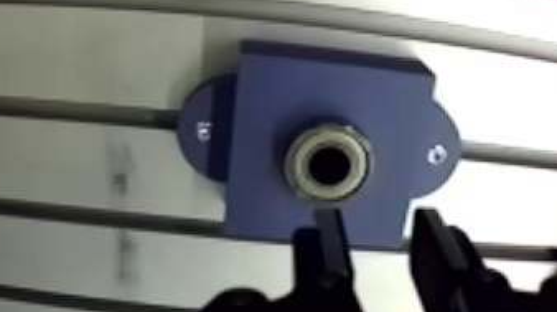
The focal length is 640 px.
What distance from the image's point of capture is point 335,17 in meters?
0.253

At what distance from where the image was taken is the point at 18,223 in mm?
281

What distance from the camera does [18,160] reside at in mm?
269

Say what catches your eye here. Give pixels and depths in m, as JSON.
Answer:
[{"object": "metal bearing", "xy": [330, 162], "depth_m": 0.243}, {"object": "slotted table", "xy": [33, 55], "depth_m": 0.250}]

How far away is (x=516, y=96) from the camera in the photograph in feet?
0.865

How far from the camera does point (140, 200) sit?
27.7 centimetres

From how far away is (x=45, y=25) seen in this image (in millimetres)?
245

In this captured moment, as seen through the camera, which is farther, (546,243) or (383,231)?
(546,243)

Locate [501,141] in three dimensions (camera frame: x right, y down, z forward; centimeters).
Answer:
(10.0, -0.7, 27.2)

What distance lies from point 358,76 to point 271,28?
0.042m

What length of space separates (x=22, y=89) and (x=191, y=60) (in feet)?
0.248

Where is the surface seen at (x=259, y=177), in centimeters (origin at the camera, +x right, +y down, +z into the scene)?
(-0.7, 0.8, 24.8)

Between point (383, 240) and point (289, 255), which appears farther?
point (289, 255)

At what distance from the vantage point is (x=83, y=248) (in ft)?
0.941

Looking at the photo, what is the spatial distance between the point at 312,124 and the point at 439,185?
0.067 meters

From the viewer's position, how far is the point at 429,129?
25.9 centimetres

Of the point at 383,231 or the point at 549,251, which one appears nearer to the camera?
the point at 383,231

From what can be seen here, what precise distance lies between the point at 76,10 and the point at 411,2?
135mm
